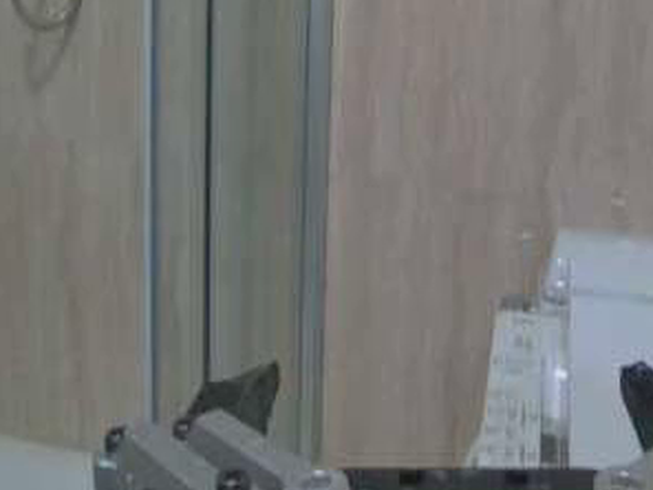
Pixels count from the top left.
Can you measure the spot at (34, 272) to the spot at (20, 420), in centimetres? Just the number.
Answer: 21.6
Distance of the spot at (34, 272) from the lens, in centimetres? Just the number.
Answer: 136.4
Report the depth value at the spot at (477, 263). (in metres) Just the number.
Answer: 1.116
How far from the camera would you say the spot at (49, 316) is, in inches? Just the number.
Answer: 53.9
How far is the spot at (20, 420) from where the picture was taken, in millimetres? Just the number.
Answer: 1420
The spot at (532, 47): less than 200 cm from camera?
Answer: Yes.
